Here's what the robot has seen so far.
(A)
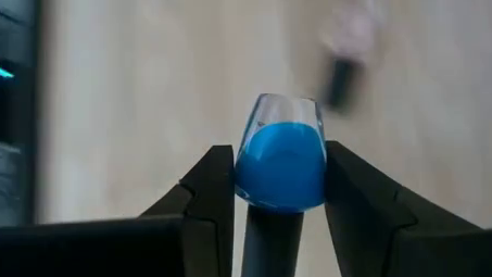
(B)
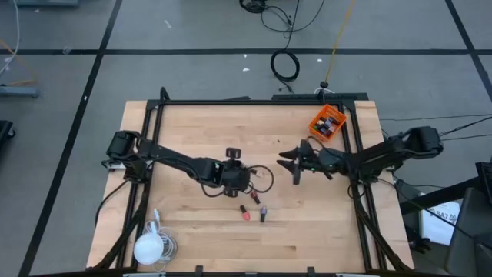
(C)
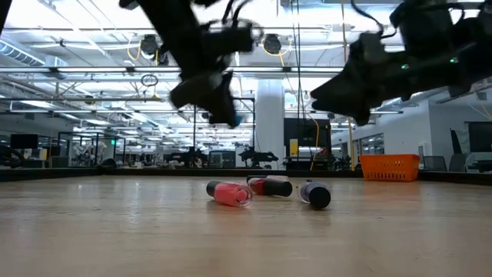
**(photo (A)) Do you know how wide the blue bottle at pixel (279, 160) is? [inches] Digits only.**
0.9

